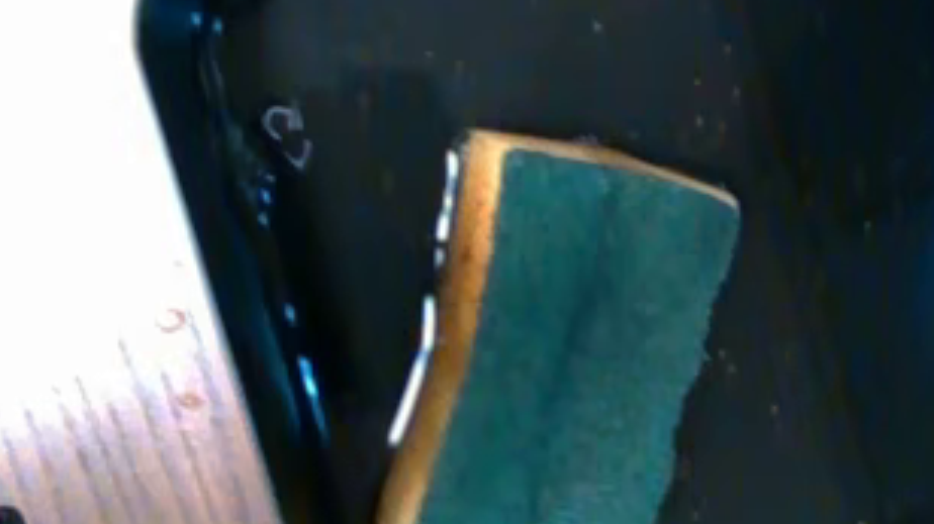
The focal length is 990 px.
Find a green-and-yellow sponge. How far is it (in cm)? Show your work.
Location: (562, 386)
Edge pixels: (429, 359), (680, 418)
Size in pixels = √((680 − 429)² + (418 − 359)²) = 258 px
Actual size ≈ 5.2 cm
Distance from the camera = focal length × actual size ÷ size in pixels = 990 × 5.2 ÷ 258 = 20.0 cm
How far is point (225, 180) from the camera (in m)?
0.205
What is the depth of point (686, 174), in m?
0.224
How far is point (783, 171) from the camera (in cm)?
22.7
